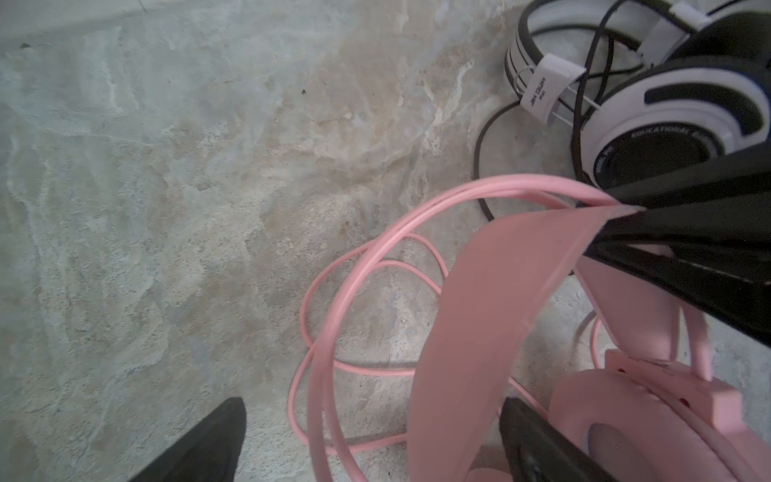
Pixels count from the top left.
how far to strafe and how far to raise or lower to aim at the white-and-black headset seen at (689, 111)
A rough figure will do.
=> 20 centimeters right, 9 centimeters up
How far is the white-and-black headset seen at (689, 111) in front of your fingers, counting only the gripper's forward direction? A rough figure will do.
=> around 13 centimeters
